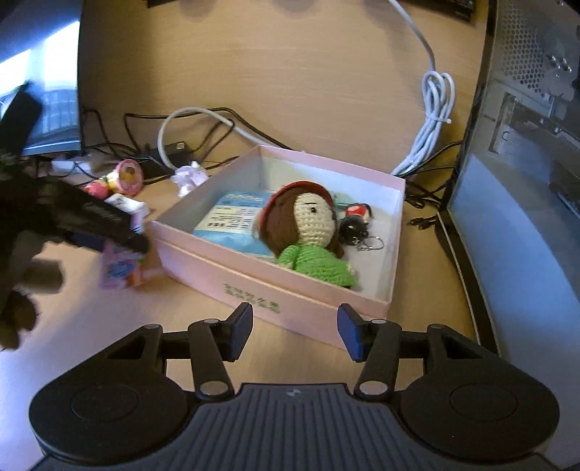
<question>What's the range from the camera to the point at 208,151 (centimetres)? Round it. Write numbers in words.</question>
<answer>Forty-one centimetres</answer>
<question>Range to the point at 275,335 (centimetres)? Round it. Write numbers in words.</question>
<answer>Twenty centimetres</answer>
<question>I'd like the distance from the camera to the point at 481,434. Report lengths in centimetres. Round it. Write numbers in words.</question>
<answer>Three centimetres</answer>
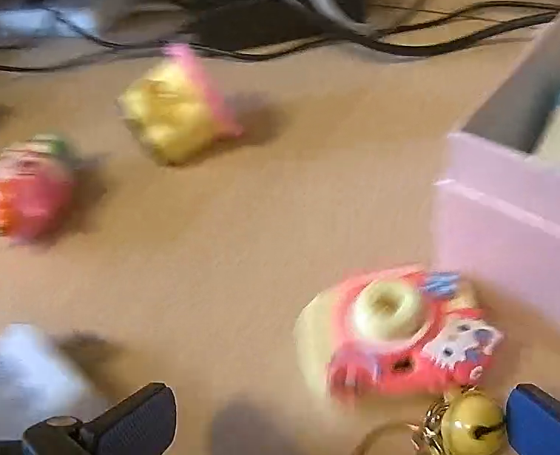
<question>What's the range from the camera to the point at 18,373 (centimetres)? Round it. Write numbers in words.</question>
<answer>Eighteen centimetres</answer>
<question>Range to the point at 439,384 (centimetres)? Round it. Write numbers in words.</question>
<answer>Fifteen centimetres</answer>
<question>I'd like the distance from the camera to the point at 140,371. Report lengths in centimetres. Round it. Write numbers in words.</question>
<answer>Nineteen centimetres</answer>
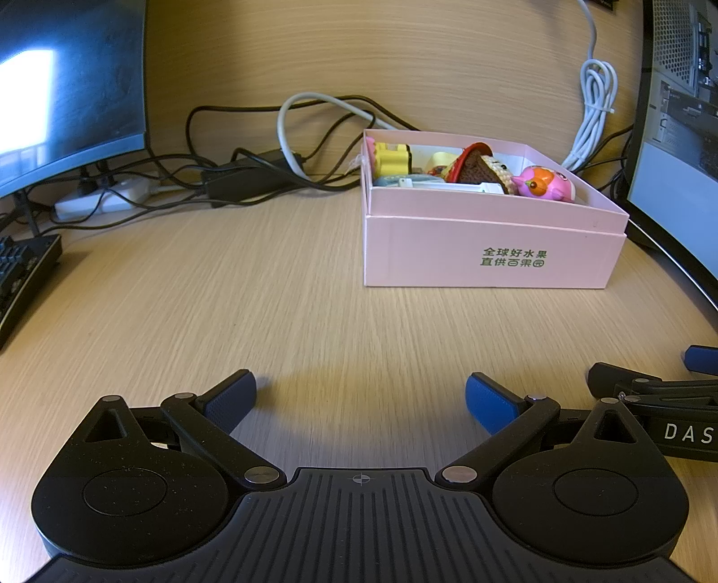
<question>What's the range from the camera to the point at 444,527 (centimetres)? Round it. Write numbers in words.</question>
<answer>Five centimetres</answer>
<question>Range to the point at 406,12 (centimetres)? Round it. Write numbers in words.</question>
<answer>Twenty-six centimetres</answer>
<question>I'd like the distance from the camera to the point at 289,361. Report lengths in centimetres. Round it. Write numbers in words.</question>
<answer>Seventeen centimetres</answer>
